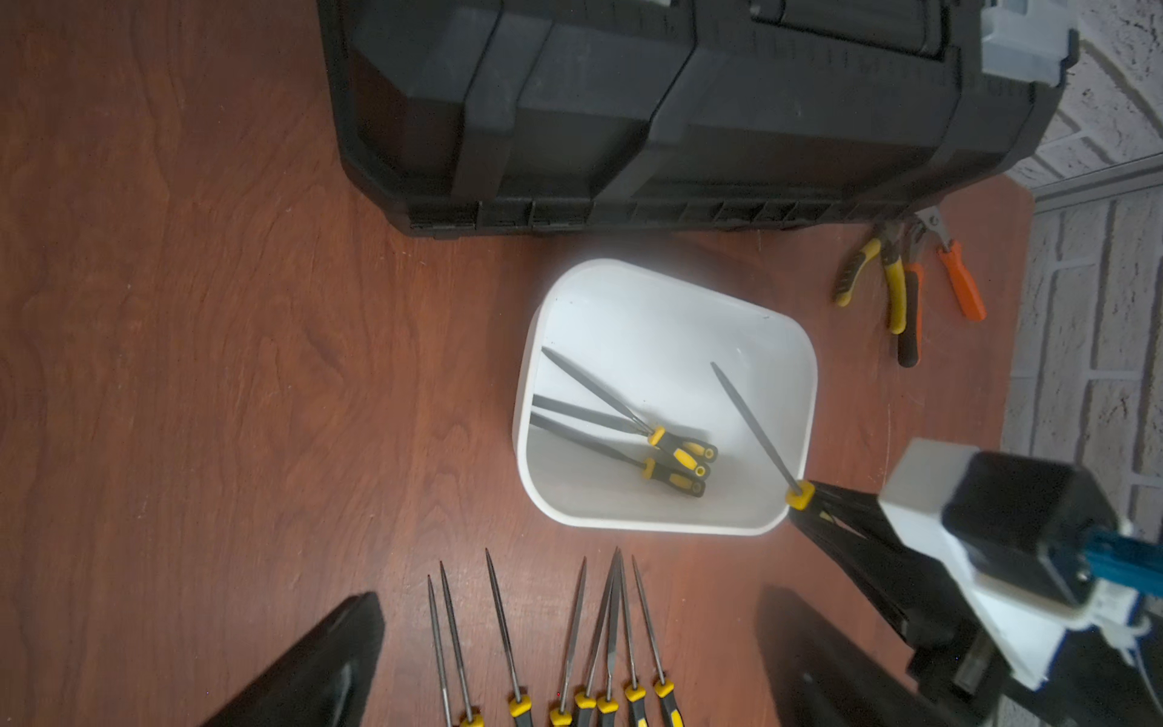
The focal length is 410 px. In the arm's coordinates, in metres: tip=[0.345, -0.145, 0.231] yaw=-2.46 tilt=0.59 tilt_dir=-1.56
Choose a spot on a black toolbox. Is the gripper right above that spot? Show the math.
Black toolbox: at (523, 114)
Spot straight below the gripper: (457, 441)
Offset right in the image: about 0.003 m
Offset up in the image: about 0.134 m
Image right, in the arm's axes = (cos(yaw), sin(yaw)) = (cos(-2.46), sin(-2.46)) = (-0.777, -0.630)
Image up, in the arm's axes = (-sin(yaw), cos(yaw)) = (0.630, -0.777)
Move = offset right * image right + offset up * image up = 0.003 * (-0.777, -0.630) + 0.134 * (0.630, -0.777) = (0.082, -0.106) m
Target = tip + move = (0.345, -0.145) + (0.082, -0.106) = (0.427, -0.251) m
Length of the move = sqrt(0.082^2 + (-0.106)^2) = 0.134 m
Lined up (within 0.02 m)? 0.134 >= 0.02, so no
